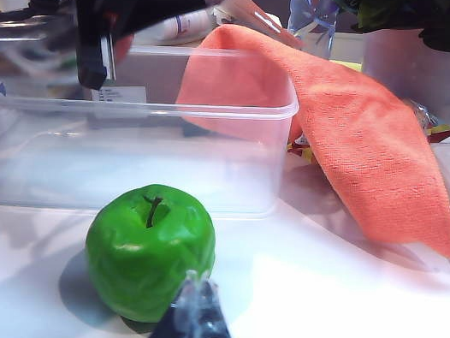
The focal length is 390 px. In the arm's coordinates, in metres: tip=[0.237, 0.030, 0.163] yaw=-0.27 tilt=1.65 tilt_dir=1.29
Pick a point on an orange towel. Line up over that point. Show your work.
Orange towel: pixel (371, 148)
Where the gripper would land: below the image
Error right in the image ≈ 0.115 m
Error up in the image ≈ 0.202 m
Image right, in the arm's axes = (cos(yaw), sin(yaw)) = (cos(-0.27), sin(-0.27)) = (0.964, -0.267)
Image up, in the arm's axes = (-sin(yaw), cos(yaw)) = (0.267, 0.964)
Move = error right × image right + error up × image up = 0.115 × (0.964, -0.267) + 0.202 × (0.267, 0.964) = (0.165, 0.164) m
Target = tip + move = (0.237, 0.030) + (0.165, 0.164) = (0.402, 0.194) m
Length of the move = √(0.165² + 0.164²) = 0.233 m
Lined up before moving (within 0.02 m)? 0.233 ≥ 0.02, so no
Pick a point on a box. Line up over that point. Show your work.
Box: pixel (76, 148)
Where the gripper would land: below the image
Error right in the image ≈ -0.117 m
Error up in the image ≈ 0.200 m
Image right, in the arm's axes = (cos(yaw), sin(yaw)) = (cos(-0.27), sin(-0.27)) = (0.964, -0.267)
Image up, in the arm's axes = (-sin(yaw), cos(yaw)) = (0.267, 0.964)
Move = error right × image right + error up × image up = -0.117 × (0.964, -0.267) + 0.200 × (0.267, 0.964) = (-0.059, 0.224) m
Target = tip + move = (0.237, 0.030) + (-0.059, 0.224) = (0.178, 0.254) m
Length of the move = √((-0.059)² + 0.224²) = 0.232 m
Lined up before moving (within 0.02 m)? 0.232 ≥ 0.02, so no
